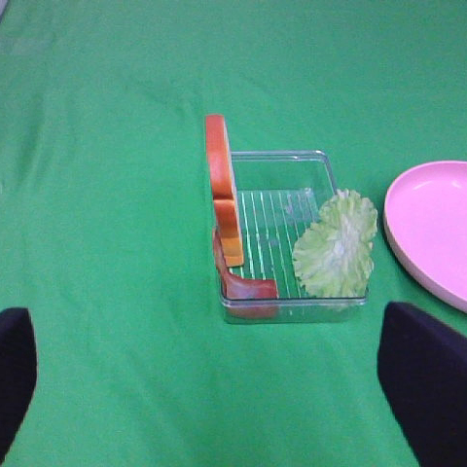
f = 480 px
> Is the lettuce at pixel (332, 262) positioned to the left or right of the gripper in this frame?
For the lettuce at pixel (332, 262), it's right.
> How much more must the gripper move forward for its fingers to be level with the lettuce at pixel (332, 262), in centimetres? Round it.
Roughly 33 centimetres.
